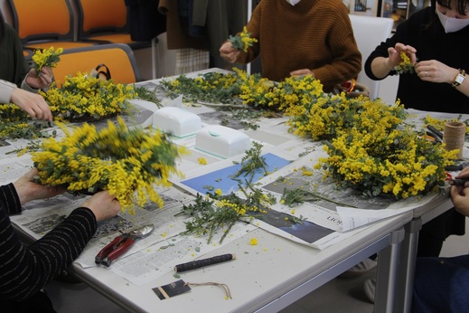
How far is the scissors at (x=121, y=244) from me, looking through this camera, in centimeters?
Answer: About 214.8 centimeters
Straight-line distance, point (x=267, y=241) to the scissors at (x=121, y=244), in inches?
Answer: About 15.1 inches
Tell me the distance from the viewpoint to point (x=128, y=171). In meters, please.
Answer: About 2.211 meters
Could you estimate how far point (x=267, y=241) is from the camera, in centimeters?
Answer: About 219.1 centimeters
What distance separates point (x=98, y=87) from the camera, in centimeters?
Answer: About 317.0 centimeters
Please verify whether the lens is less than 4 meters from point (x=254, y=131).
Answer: Yes
